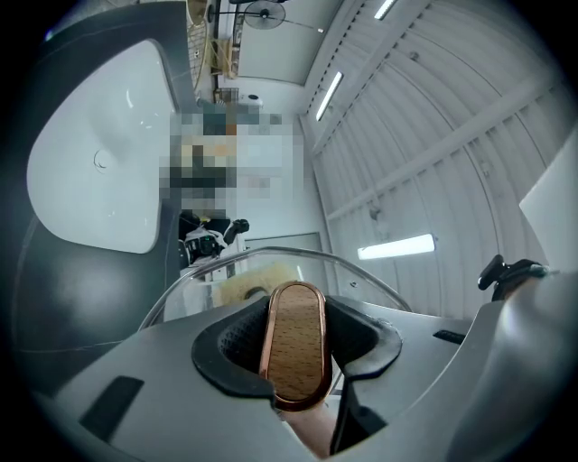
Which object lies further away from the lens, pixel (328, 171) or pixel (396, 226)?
pixel (328, 171)

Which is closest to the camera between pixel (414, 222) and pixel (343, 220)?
pixel (414, 222)

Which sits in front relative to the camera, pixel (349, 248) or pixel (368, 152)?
pixel (368, 152)

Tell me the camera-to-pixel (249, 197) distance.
2.86 m

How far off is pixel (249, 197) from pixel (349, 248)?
2.43 m

